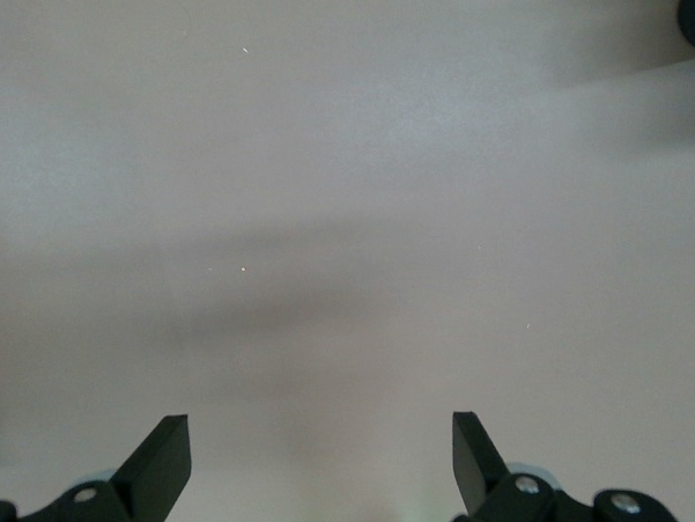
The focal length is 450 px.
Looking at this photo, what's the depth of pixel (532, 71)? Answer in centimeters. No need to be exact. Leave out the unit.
53
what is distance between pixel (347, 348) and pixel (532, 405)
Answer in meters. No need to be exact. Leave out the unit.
0.27
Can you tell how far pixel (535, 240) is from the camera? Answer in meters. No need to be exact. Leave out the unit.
0.58
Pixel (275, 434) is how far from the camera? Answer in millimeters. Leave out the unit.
651
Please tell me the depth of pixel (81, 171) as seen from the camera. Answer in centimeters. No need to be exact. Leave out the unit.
58
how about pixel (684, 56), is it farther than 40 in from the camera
No.
